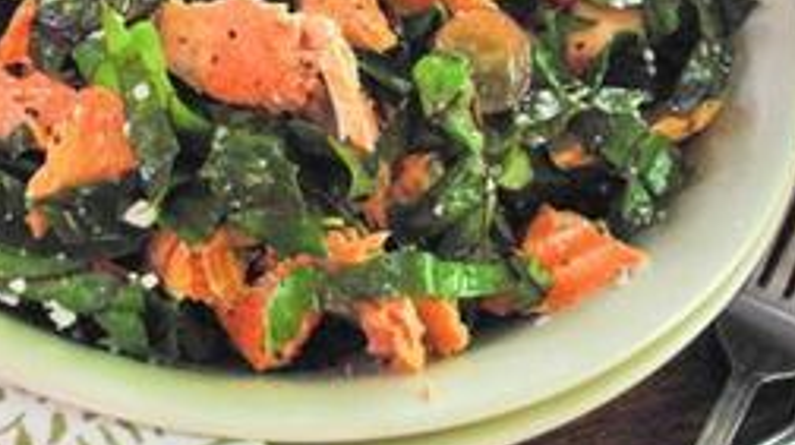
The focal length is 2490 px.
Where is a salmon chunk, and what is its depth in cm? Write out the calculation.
Location: (269, 61)
Opposite edges: (156, 14), (373, 112)
Size in the image = √((373 − 156)² + (112 − 14)²) = 238 px
Real size ≈ 5.2 cm
Depth = focal length × real size ÷ size in the image = 2490 × 5.2 ÷ 238 = 54.4 cm
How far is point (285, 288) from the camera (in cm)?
52.4
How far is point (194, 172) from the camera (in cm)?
53.6
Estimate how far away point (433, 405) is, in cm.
51.0
